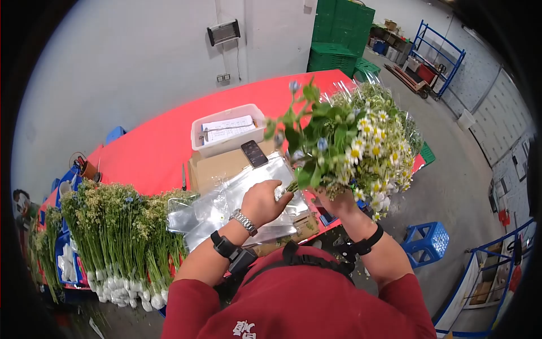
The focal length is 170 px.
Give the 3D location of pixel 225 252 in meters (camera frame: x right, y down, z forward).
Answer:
(-0.105, 0.157, 0.328)

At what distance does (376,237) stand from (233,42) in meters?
2.27

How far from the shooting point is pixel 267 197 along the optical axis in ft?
1.25

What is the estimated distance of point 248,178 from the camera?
77.3 cm

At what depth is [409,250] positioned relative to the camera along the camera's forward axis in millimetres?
1318

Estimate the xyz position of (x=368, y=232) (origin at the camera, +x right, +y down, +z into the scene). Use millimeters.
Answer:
(190, 114, 314)

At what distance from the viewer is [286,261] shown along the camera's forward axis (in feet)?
1.24

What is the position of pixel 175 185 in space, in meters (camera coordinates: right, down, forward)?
(-0.553, 0.043, 0.842)

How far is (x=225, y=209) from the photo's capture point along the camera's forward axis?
68.5 centimetres

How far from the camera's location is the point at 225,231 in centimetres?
34.3

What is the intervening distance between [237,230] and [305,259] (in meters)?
0.17

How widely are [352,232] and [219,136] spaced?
0.82m

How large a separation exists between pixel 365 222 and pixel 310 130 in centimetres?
22.8

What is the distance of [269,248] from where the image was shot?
71.0 cm

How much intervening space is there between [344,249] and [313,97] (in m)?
0.34

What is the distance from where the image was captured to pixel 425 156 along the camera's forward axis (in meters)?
1.43

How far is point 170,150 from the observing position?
0.94 meters
